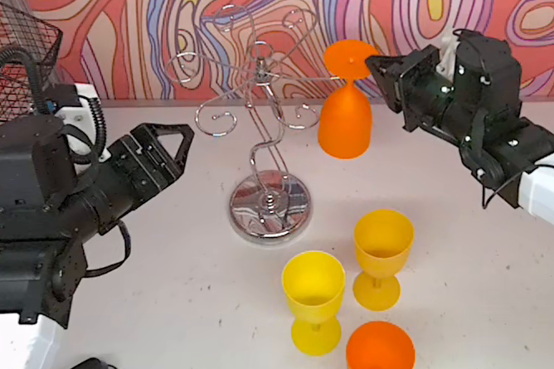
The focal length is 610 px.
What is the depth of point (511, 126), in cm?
66.7
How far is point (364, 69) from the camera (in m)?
0.80
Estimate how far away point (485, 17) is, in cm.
114.8
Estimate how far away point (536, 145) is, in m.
0.63
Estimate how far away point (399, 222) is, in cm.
85.8
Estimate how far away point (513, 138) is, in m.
0.64
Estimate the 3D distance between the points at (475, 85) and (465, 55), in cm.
3.3
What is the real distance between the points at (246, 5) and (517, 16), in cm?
50.7
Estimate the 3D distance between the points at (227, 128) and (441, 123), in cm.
26.3
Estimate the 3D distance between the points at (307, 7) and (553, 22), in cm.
46.8
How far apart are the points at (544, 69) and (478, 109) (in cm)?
67.5
